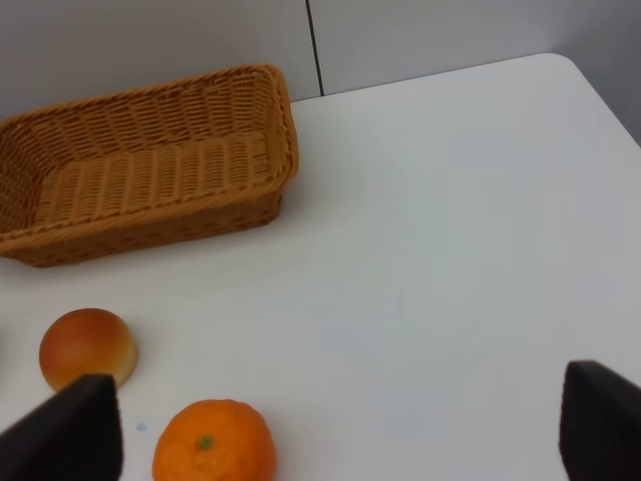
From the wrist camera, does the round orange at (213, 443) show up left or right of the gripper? Left.
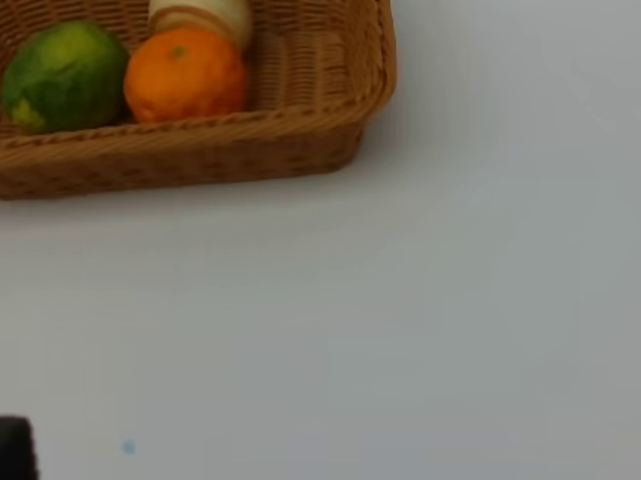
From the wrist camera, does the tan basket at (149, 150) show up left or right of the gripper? Left.
